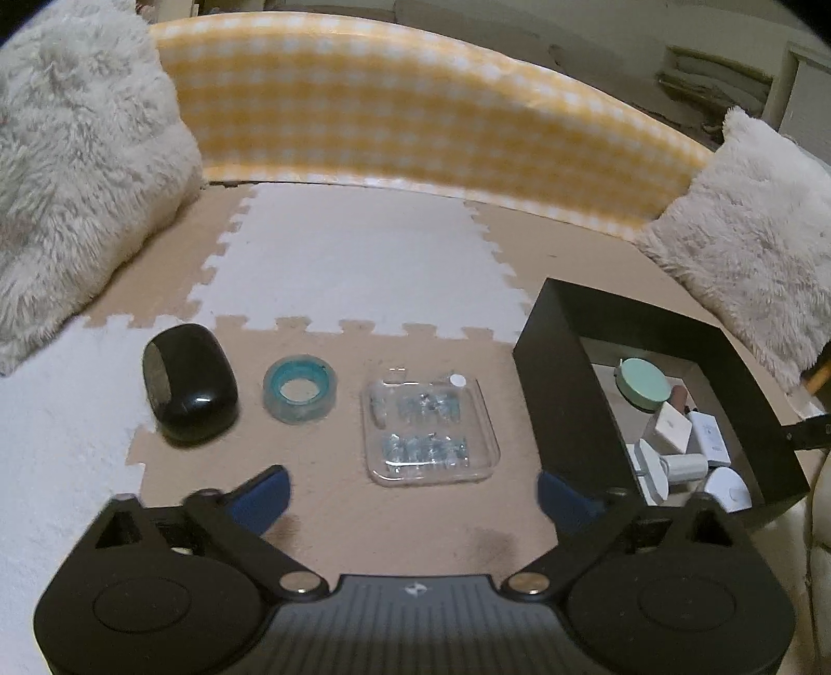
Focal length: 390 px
### Distance from the tape roll at pixel [304, 366] to the furry cushion at pixel [139, 167] in cm?
25.1 cm

### Check whether the width of the tape roll at pixel [304, 366] is under 2.2 cm. Reply YES or NO.
NO

